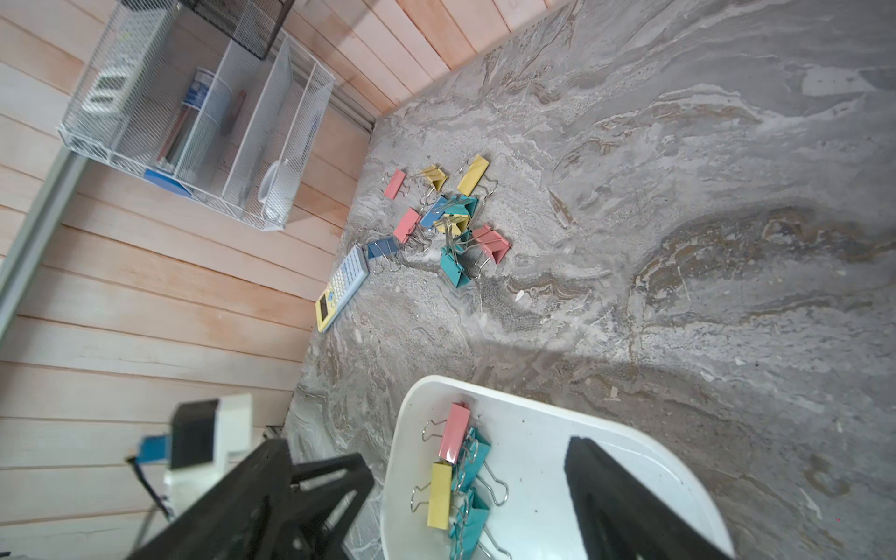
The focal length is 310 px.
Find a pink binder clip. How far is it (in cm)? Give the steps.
Pixel: (493, 243)
Edge pixels: (478, 228), (504, 254)
Apparent size = sqrt((504 - 478)^2 + (254 - 228)^2) = 37 px
Physical size ≈ 4.7 cm
Distance from the camera = focal length * physical size / apparent size = 310 * 4.7 / 37 = 39.4 cm
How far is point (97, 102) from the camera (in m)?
0.44
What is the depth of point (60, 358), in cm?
50.2
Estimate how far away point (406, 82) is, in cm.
70.2
